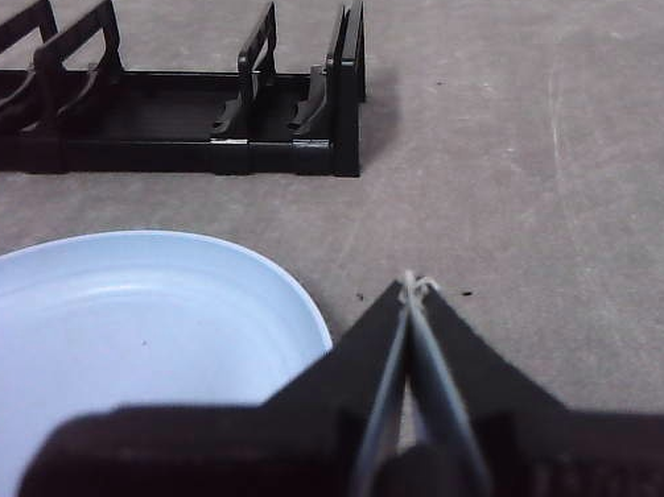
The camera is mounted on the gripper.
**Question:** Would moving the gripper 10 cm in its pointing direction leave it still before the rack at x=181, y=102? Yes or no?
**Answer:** yes

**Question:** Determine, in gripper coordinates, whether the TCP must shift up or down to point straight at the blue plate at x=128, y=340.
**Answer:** It's down.

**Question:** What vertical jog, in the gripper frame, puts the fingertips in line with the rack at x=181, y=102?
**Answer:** The gripper should go 3.3 cm down.

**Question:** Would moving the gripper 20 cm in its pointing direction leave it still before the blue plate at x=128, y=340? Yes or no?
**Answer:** no

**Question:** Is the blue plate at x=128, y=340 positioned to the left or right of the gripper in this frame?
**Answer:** Left, judging by the image.

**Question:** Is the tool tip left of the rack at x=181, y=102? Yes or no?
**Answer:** no

